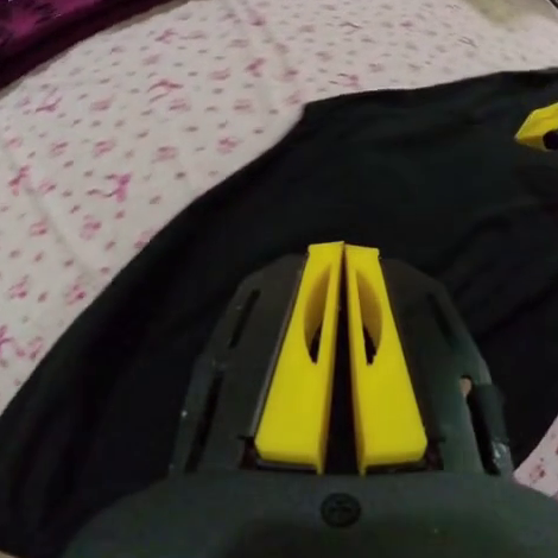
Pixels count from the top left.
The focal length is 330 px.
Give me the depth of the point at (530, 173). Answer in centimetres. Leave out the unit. 32.9
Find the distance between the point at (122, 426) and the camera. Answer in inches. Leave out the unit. 9.0
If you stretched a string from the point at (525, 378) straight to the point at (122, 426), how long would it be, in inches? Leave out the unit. 13.8
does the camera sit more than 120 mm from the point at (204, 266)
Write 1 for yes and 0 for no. 1
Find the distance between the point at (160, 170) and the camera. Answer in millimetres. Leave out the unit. 309
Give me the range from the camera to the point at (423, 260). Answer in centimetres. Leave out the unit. 28.0
